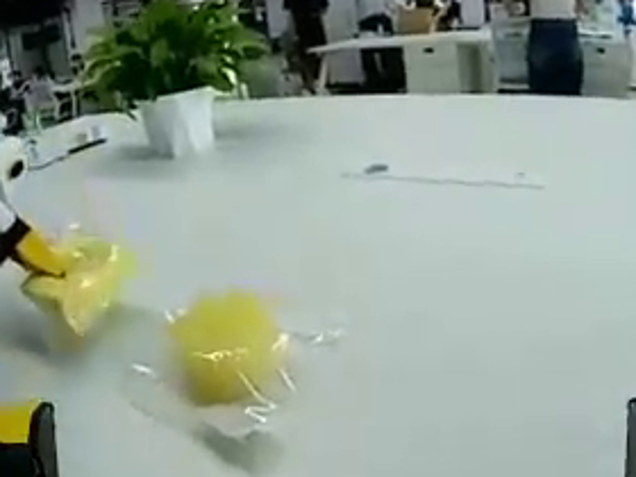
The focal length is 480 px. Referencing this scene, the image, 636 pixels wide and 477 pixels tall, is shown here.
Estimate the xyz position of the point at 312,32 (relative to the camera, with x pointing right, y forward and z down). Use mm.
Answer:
(-73, 4624, -2113)

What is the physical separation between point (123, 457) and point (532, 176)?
1.828 ft

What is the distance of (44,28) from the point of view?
5.077 metres

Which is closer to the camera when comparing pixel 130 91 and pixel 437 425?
pixel 437 425

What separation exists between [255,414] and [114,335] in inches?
7.08

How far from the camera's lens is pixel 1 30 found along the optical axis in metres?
4.677

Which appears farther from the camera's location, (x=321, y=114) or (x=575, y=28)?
(x=575, y=28)

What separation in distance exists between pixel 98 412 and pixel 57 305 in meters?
0.100

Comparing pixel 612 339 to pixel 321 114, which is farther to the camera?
pixel 321 114

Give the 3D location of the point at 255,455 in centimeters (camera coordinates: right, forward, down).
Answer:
(-3.8, 26.2, 12.9)

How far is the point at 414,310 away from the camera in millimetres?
370

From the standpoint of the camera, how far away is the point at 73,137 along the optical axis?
4.485ft

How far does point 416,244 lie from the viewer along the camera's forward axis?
464mm

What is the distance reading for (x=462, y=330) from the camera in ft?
1.103

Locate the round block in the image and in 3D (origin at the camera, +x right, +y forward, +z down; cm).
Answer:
(228,348), at (-5.7, 29.6, 7.0)

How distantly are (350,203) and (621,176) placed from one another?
36.1 centimetres

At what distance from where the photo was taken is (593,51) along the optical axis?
2381 mm

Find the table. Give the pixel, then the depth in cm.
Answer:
[568,321], 31.8 cm

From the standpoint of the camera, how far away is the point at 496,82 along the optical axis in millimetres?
3048
